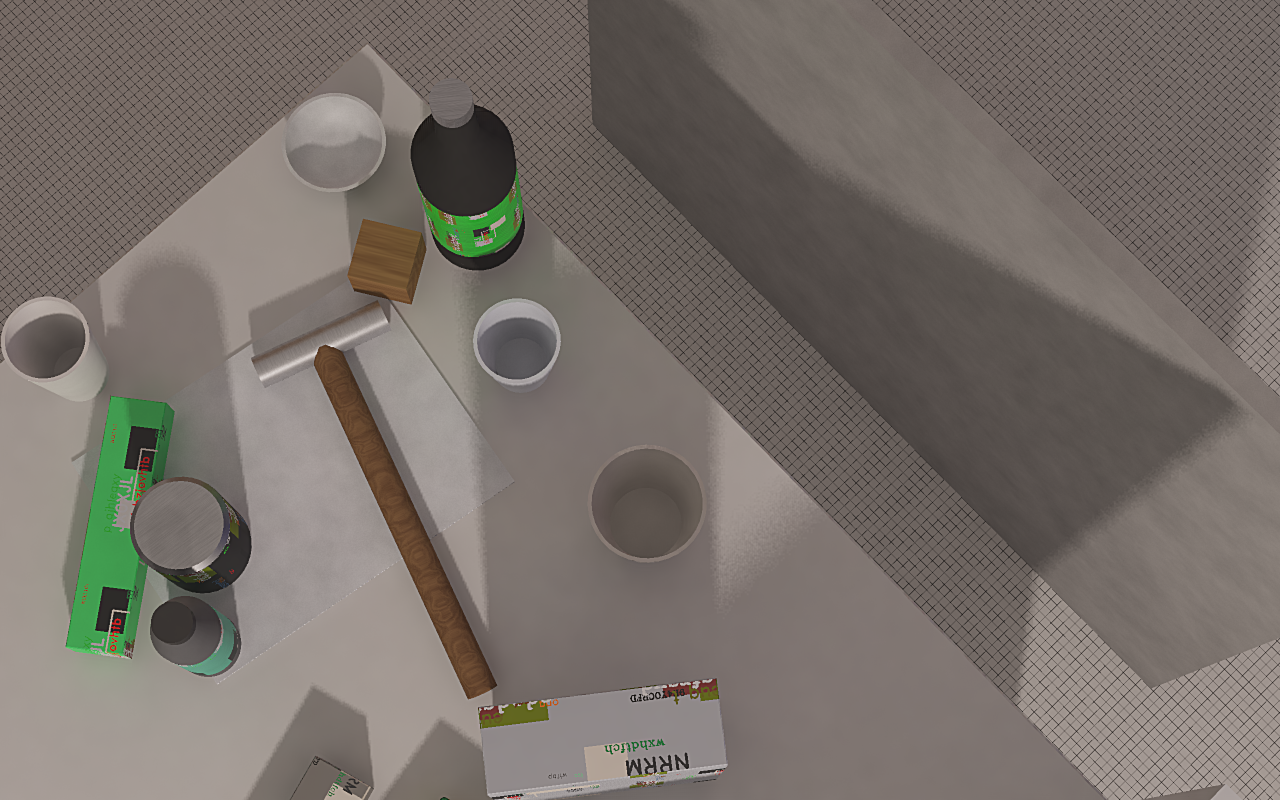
Depth of the box at <603, 741> from the viewer?
[a] 0.49 m
[b] 1.56 m
[c] 1.06 m
[d] 0.72 m
Answer: b
How far from the camera would you say the bottle at <468, 179> is?
[a] 1.64 m
[b] 2.65 m
Answer: a
What is the distance between the camera and the cup at <54, 349>?
[a] 1.81 m
[b] 3.53 m
Answer: a
Let me know the depth of the block at <387, 261>.
[a] 1.79 m
[b] 1.01 m
Answer: a
How long would a straight line from the bottle at <468, 179> to the surface at <1, 653> be?
[a] 0.53 m
[b] 0.78 m
Answer: a
Which is further off, the surface at <1038, 798> or the surface at <619, 87>?
[a] the surface at <619, 87>
[b] the surface at <1038, 798>
Answer: a
Any idea how far the surface at <187, 719> is from the block at <387, 261>?
[a] 0.39 m
[b] 0.26 m
Answer: a
